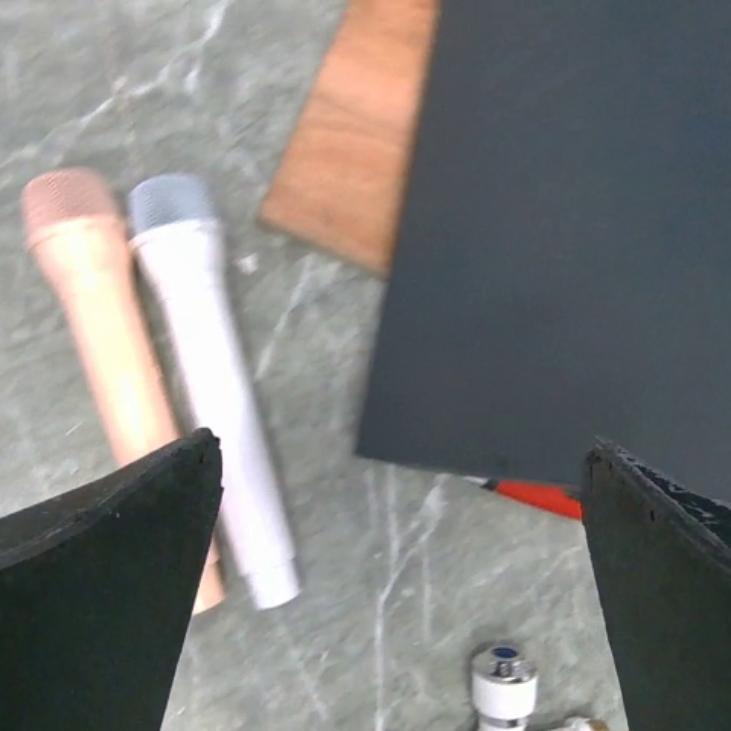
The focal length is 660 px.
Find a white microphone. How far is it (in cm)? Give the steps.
Position in the image: (171, 213)
Opposite edges: (158, 177), (289, 600)
Apparent span = sqrt((289 - 158)^2 + (600 - 177)^2) = 443 px
Physical span ≈ 23.0 cm
Depth = focal length * physical span / apparent span = 660 * 23.0 / 443 = 34.3 cm
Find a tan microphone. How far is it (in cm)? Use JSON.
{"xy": [76, 242], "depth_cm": 31.7}
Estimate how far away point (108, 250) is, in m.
0.324
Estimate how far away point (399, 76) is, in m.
0.424
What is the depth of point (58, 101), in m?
0.367
